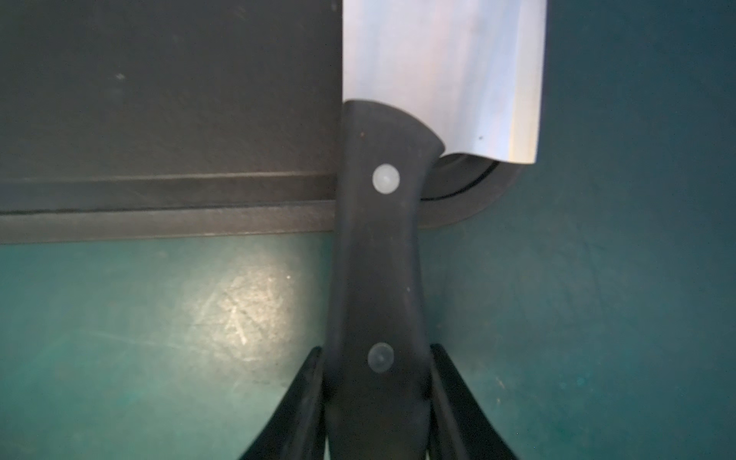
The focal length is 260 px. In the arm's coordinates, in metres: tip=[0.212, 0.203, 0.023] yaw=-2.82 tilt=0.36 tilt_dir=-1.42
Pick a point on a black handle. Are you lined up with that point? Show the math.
Black handle: pixel (377, 395)
Going straight down, the gripper lands at: (379, 374)
Offset right in the image ≈ -0.003 m
Offset up in the image ≈ 0.006 m (as if seen from straight overhead; perspective puts the point's pixel below the landing spot)
Image right, in the arm's axes = (cos(yaw), sin(yaw)) = (cos(-2.82), sin(-2.82)) = (-0.949, -0.316)
Image up, in the arm's axes = (-sin(yaw), cos(yaw)) = (0.316, -0.949)
Move = offset right × image right + offset up × image up = -0.003 × (-0.949, -0.316) + 0.006 × (0.316, -0.949) = (0.005, -0.005) m
Goal = tip + move = (0.212, 0.203) + (0.005, -0.005) = (0.217, 0.198) m
Distance to move = √(0.005² + (-0.005)²) = 0.007 m
Lined up (within 0.02 m)? 0.007 < 0.02, so yes
